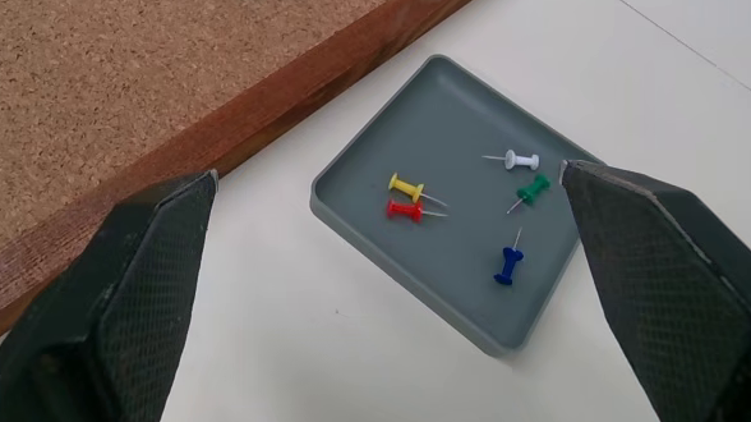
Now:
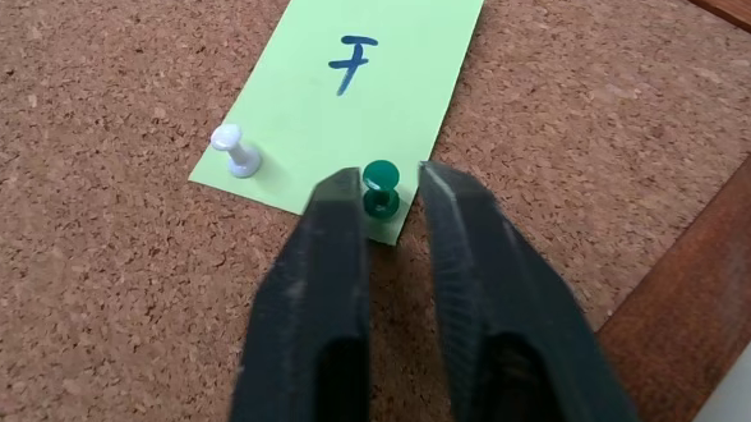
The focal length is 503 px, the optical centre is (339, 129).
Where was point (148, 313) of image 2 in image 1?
[139, 14]
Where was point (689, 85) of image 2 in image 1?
out of view
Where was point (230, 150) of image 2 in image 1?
out of view
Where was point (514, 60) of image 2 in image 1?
out of view
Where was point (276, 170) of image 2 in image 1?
out of view
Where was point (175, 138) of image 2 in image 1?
out of view
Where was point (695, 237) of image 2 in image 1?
[393, 2]
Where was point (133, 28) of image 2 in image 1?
out of view
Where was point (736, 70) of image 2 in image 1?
out of view
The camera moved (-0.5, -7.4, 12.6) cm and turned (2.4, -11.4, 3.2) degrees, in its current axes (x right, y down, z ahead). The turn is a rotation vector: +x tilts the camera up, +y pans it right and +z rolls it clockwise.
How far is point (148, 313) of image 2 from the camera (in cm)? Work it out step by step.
Same point in image 1: (139, 14)
Lens distortion: small
With the camera's turn undone = (139, 14) rotated by (-2.4, 11.4, -3.2) degrees = (244, 50)
Disparity in y = 50 - 313 = -263 px
Pixels from centre = 50 - 129 = -79 px
Depth = (focal length * move down - pixels from centre * move ahead) / disparity = (503 * (-7.4) - (-79) * 12.6) / (-263) = (-3722.2 - (-995.4)) / (-263) = -2726.8 / (-263) = 10.4 cm
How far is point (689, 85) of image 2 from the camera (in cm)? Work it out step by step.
Same point in image 1: out of view, so can't triangulate
Depth by eye ~ 12.3 cm
